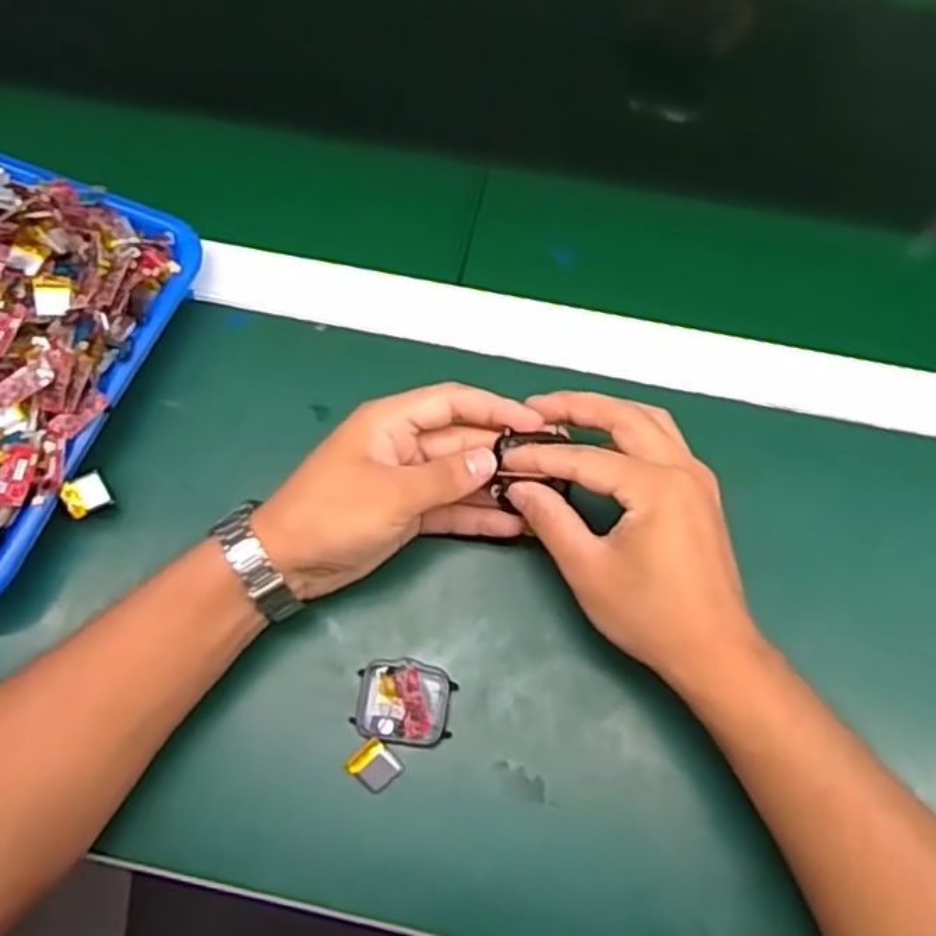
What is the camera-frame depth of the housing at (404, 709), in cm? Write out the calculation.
Edge pixels: (359, 689), (458, 689)
True size across the view ≈ 4.9 cm
Size in pixels = 458 - 359 = 99 px
Focal length ≈ 800 px
Depth = focal length * true size / size in pixels = 800 * 4.9 / 99 = 39.6 cm
